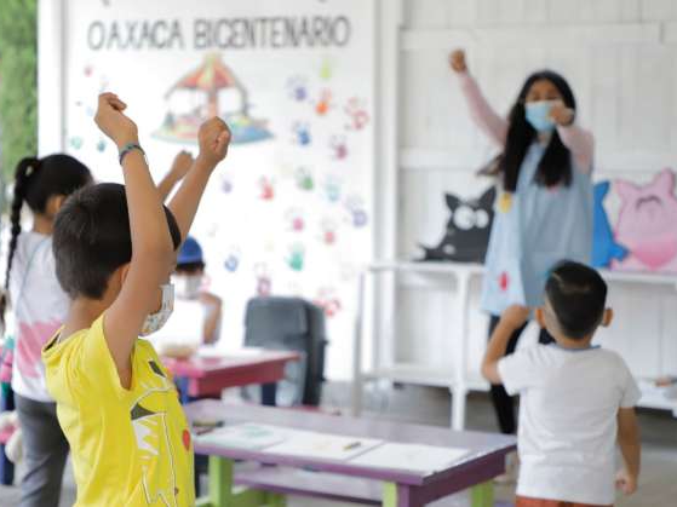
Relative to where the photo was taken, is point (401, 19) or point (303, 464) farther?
point (401, 19)

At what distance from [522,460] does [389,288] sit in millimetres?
3445

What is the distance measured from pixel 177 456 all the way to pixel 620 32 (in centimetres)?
427

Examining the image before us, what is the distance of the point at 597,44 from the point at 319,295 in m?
1.78

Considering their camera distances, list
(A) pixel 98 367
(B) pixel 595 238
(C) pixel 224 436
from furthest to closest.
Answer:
(B) pixel 595 238, (C) pixel 224 436, (A) pixel 98 367

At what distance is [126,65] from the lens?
23.9ft

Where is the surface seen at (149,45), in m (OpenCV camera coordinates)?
(-0.97, -1.07, 7.19)

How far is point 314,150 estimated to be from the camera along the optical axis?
6.72 meters

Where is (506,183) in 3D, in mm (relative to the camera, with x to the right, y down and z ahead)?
(599, -250, 4986)

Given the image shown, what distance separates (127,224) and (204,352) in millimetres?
2914

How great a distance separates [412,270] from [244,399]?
3.18 ft

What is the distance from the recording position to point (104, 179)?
7330 millimetres

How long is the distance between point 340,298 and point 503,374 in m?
3.45

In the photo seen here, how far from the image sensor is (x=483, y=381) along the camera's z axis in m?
5.96

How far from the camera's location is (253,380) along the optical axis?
4809 millimetres

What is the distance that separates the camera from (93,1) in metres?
7.35

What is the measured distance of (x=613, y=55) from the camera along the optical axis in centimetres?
600

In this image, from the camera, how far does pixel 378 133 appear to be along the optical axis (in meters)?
6.54

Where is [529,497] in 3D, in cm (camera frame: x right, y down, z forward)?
(42, 54, 309)

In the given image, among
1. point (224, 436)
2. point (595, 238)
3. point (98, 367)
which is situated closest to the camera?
point (98, 367)

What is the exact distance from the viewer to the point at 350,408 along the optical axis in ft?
21.6

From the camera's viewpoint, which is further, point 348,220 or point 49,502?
point 348,220

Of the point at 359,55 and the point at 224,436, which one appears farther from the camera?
the point at 359,55
